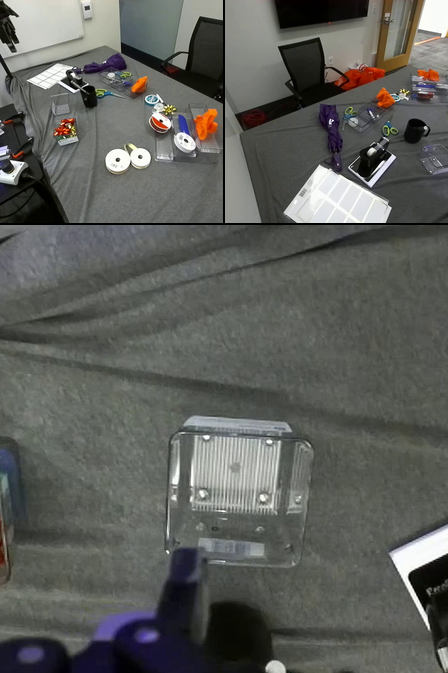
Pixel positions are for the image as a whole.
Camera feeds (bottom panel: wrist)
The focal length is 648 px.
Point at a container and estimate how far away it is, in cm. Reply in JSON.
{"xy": [241, 493], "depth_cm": 54.0}
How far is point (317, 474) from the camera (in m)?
0.54
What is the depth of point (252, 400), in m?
0.51
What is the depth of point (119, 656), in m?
0.11
